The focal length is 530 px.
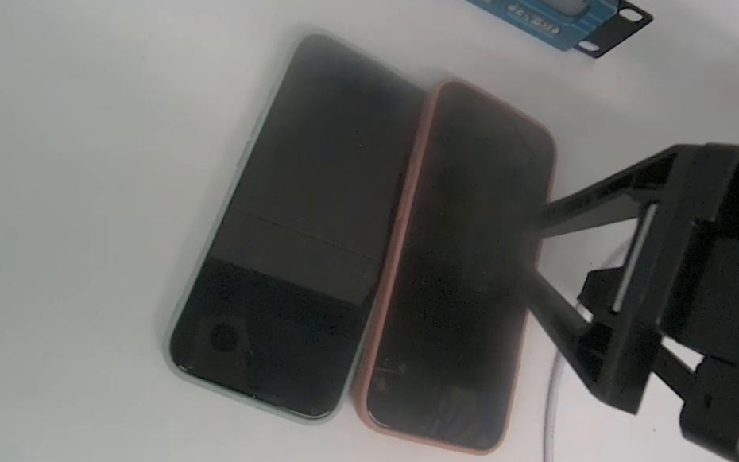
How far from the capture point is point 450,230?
241 mm

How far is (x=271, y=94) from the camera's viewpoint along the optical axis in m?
0.24

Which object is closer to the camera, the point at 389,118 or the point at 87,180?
the point at 87,180

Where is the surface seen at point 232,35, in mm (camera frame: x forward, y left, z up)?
(240, 59, 79)

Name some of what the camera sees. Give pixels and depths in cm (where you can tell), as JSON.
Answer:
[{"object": "white charging cable", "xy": [547, 443]}, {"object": "pink-cased phone", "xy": [453, 320], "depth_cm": 23.3}, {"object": "pale-green-cased phone", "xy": [296, 245], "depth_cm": 22.1}]

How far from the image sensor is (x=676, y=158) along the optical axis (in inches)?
6.72

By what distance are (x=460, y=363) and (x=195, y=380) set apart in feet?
0.36

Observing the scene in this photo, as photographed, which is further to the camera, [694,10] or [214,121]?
[694,10]

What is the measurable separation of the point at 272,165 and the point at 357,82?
0.05 meters

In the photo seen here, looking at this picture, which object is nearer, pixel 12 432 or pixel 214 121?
pixel 12 432

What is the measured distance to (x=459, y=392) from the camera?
0.747ft

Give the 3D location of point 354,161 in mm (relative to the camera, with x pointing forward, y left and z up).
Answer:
(235, 6, 28)

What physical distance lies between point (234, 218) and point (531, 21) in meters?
0.18

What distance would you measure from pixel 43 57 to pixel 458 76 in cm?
17.6

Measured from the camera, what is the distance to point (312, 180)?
0.747 feet

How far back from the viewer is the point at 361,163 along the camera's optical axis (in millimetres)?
235

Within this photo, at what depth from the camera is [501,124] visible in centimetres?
25.9

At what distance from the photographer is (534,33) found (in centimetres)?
28.6
